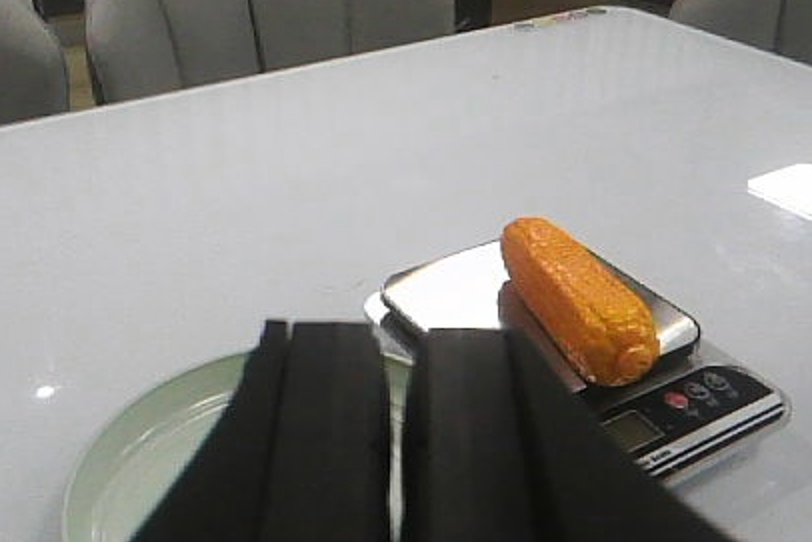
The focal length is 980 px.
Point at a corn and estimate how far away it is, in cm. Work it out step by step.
Location: (593, 317)
Opposite edges: (546, 329), (607, 268)
Size in the image = √((607 − 546)² + (329 − 268)²) = 86 px
Physical size ≈ 4.5 cm
Depth = focal length × physical size / size in the image = 980 × 4.5 / 86 = 51.3 cm
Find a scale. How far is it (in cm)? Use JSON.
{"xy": [701, 407], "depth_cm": 49.7}
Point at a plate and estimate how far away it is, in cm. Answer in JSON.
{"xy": [145, 447], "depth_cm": 47.8}
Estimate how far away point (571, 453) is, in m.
0.087
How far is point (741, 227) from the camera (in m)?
0.712
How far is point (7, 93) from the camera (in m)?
1.071
